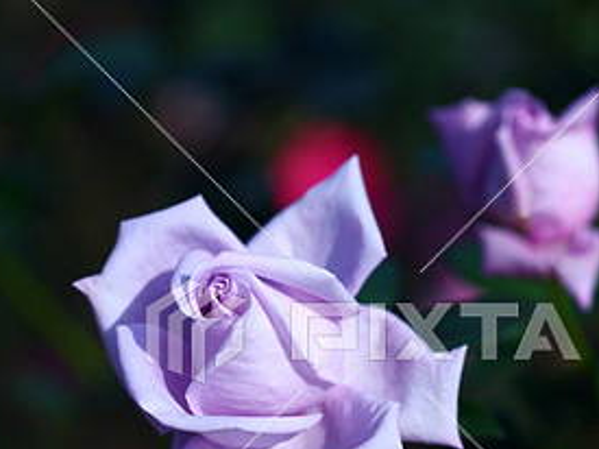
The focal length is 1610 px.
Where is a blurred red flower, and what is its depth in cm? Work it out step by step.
Location: (329, 158)
Edges: (279, 149), (397, 195)
Size in pixels = √((397 − 279)² + (195 − 149)²) = 127 px
Physical size ≈ 7.0 cm
Distance from the camera = focal length × physical size ÷ size in pixels = 1610 × 7.0 ÷ 127 = 88.7 cm
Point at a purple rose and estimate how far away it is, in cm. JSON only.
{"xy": [277, 367], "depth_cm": 43.4}
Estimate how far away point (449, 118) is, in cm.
53.1
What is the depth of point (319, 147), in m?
0.890
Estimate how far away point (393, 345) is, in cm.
44.9
